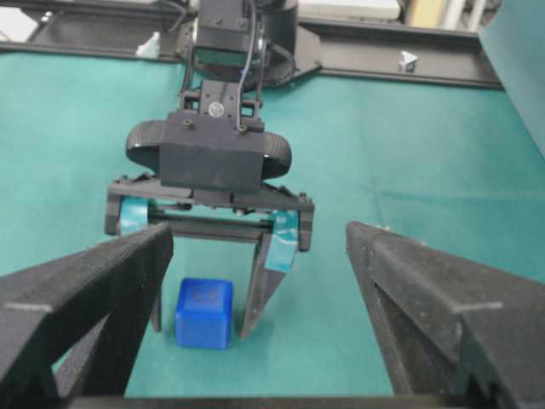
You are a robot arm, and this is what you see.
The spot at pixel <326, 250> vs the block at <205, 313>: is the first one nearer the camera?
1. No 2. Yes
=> 1. No
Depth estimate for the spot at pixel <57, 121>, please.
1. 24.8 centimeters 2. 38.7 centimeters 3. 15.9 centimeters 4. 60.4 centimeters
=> 4. 60.4 centimeters
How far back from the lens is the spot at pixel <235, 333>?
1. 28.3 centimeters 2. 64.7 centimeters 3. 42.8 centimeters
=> 3. 42.8 centimeters
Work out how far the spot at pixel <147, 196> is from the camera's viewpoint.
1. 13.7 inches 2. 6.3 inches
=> 1. 13.7 inches
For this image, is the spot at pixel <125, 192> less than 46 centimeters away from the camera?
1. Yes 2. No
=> 1. Yes
